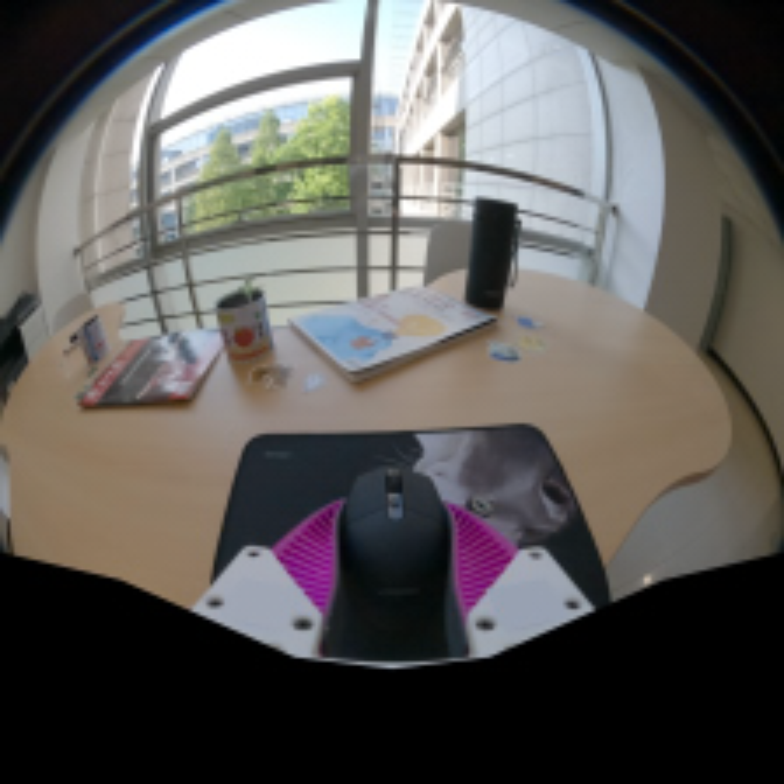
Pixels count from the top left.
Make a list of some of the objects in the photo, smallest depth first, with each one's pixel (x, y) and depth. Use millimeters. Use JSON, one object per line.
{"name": "black mouse pad", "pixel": [509, 477], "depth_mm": 248}
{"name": "small sticker", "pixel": [267, 376], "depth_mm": 363}
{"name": "red magazine", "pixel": [155, 369], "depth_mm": 366}
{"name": "white book", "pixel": [369, 337], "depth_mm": 421}
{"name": "small sticker", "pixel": [502, 351], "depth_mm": 424}
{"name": "small sticker", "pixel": [533, 344], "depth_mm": 447}
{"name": "black cylindrical speaker", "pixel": [495, 225], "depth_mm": 450}
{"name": "gray chair", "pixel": [449, 243], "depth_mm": 1134}

